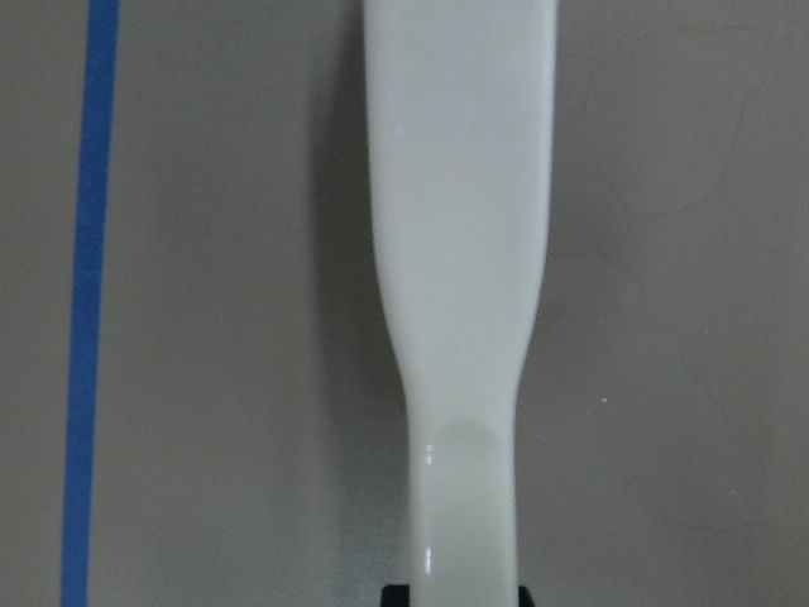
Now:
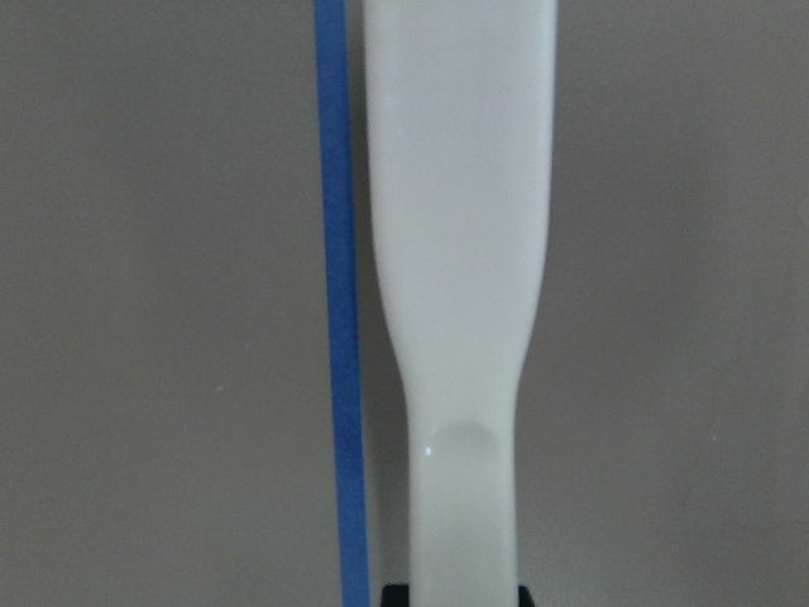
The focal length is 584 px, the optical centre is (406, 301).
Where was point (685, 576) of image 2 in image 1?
[398, 474]
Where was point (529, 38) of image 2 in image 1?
moved
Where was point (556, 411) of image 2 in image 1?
[292, 302]
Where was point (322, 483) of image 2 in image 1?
[56, 342]
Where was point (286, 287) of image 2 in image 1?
[38, 142]
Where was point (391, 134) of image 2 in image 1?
moved
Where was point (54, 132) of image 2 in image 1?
out of view
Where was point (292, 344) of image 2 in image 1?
[39, 200]
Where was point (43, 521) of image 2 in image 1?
out of view
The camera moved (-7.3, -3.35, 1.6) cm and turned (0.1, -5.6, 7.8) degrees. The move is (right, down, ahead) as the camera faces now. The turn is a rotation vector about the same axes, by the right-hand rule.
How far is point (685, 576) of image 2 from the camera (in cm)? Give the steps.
Match in image 1: (398, 474)
Lens distortion: small
With the camera's turn undone = (398, 474) rotated by (-0.1, 5.6, -7.8) degrees = (479, 472)
Shift in x = 479 - 685 = -206 px
Pixels from centre = 479 - 406 = 73 px
Depth = (focal length * move right - pixels from centre * move ahead) / shift = (584 * (-7.3) - 73 * 1.6) / (-206) = (-4263.2 - 116.8) / (-206) = -4380 / (-206) = 21.3 cm
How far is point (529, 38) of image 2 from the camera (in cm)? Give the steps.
Match in image 1: it moved, so can't triangulate
Depth ~ 13.7 cm
